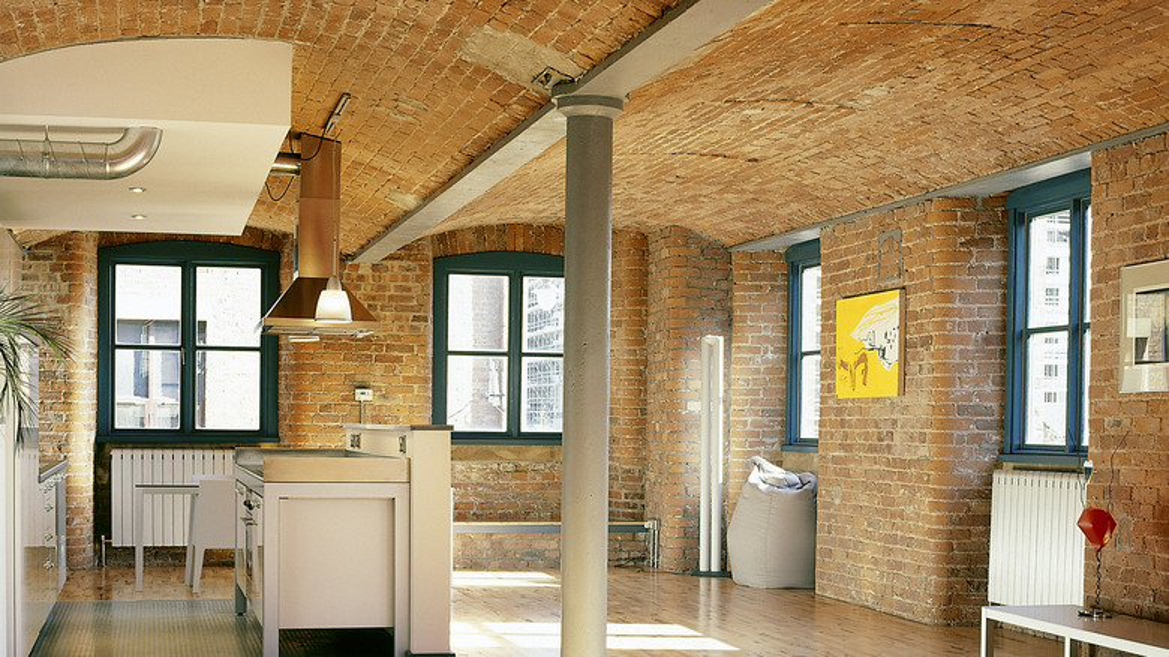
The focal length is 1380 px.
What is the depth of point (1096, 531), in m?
6.840
